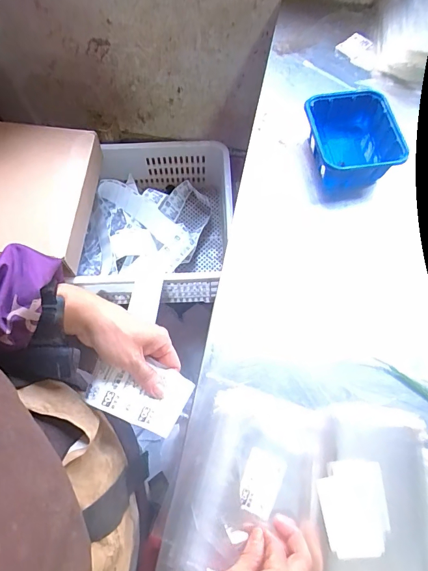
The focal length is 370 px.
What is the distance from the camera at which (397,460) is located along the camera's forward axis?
1.250 feet

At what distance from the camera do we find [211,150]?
1.01 meters

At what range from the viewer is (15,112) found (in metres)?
1.25

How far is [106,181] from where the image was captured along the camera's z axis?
1.07m

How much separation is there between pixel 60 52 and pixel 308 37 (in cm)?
70.3

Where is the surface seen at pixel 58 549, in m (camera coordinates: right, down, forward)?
(-0.090, 0.154, 0.215)

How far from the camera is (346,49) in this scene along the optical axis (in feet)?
2.12

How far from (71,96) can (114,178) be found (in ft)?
1.05

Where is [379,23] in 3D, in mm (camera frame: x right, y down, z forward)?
(291, -461, 647)

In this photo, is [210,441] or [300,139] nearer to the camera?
[210,441]

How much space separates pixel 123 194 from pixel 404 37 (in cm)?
77.1

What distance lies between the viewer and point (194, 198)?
3.687ft

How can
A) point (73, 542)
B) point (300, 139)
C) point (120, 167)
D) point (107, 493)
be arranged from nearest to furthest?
point (73, 542) < point (107, 493) < point (300, 139) < point (120, 167)

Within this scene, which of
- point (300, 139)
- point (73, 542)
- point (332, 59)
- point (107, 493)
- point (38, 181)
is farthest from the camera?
point (38, 181)

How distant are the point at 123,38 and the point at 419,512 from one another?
3.538 ft

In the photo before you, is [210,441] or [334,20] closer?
[210,441]

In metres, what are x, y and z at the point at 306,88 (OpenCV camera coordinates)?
(0.154, -0.331, 0.618)

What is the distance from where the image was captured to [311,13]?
68.7 centimetres

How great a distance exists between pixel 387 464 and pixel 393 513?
0.04 metres

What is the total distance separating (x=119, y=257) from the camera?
3.388 ft

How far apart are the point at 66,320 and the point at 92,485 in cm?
15.1

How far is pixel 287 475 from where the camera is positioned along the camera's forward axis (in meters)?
0.41

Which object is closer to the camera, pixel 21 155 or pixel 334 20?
pixel 334 20
